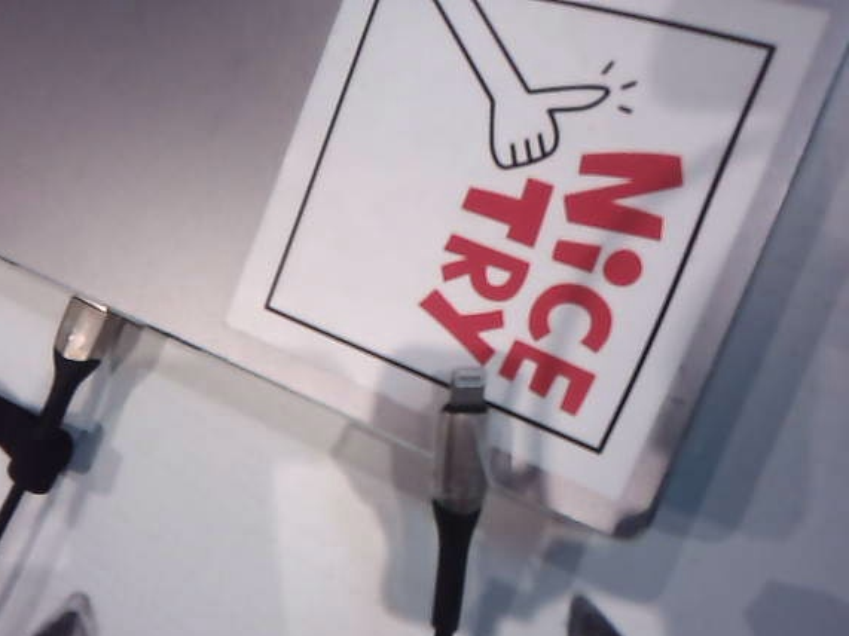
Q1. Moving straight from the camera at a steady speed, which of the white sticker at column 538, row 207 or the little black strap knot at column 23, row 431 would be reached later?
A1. The little black strap knot

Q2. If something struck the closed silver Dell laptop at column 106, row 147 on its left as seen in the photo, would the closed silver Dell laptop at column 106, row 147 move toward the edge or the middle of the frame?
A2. The middle

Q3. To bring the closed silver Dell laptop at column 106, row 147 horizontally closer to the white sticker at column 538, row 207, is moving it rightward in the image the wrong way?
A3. No

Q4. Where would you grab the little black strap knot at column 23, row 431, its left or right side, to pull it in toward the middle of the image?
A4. Right

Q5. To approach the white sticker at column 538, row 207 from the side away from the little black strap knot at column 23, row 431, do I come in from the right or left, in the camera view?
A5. Right

